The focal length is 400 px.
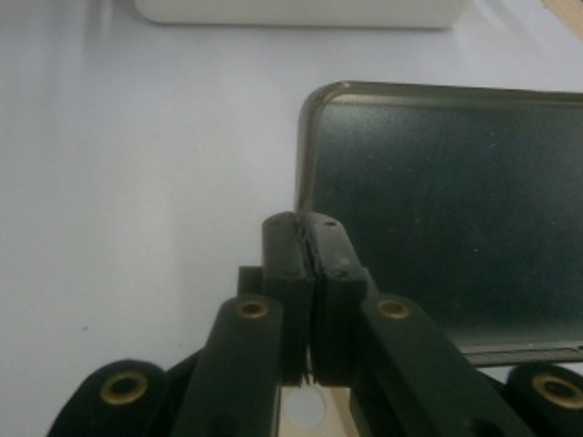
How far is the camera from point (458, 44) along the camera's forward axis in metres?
0.33

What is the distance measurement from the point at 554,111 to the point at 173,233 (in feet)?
0.56

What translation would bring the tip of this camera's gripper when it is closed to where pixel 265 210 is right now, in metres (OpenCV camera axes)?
(-0.015, -0.011, 0.103)

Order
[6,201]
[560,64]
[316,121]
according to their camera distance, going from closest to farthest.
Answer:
[316,121]
[6,201]
[560,64]

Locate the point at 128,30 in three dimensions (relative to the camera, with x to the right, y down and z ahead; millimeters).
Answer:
(-117, -135, 275)

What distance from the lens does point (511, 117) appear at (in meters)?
0.15

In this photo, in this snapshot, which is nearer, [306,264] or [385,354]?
[385,354]

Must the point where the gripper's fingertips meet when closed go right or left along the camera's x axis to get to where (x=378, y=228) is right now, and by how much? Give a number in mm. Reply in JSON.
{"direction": "right", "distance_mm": 31}

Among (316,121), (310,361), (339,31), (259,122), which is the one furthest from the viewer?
(339,31)

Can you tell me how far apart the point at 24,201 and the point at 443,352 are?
0.21m

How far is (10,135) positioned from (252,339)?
22.4 centimetres

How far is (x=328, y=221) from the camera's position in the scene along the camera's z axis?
103 mm

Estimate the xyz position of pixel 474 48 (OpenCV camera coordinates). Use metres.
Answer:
(0.149, -0.140, 0.334)

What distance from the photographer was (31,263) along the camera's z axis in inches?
6.98

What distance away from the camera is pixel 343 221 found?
143 mm

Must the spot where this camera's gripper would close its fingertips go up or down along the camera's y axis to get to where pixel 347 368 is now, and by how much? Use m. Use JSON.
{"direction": "down", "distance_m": 0.024}

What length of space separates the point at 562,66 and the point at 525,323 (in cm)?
27.2

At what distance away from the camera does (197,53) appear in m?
0.27

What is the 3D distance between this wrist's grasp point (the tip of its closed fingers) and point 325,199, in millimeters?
31

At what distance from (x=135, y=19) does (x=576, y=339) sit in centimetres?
32.5

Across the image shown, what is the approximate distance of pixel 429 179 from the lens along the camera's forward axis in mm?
148

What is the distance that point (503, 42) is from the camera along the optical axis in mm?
346

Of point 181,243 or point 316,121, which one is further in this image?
point 181,243

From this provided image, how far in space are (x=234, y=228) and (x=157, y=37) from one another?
166 millimetres

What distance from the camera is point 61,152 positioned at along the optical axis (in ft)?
0.69

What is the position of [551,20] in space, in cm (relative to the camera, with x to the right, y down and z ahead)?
(23.7, -18.2, 38.0)

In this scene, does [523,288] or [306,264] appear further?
[523,288]
